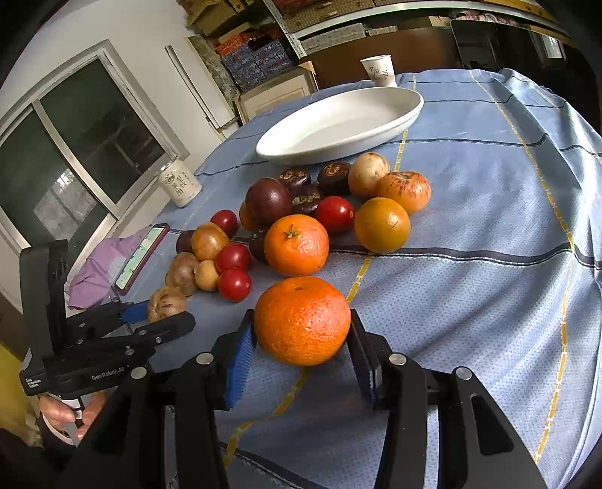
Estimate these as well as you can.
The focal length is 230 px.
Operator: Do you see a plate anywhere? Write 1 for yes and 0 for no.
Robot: 1
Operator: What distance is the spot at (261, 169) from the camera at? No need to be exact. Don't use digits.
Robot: Thirty-five centimetres
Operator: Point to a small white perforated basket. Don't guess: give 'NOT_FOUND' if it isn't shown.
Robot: NOT_FOUND
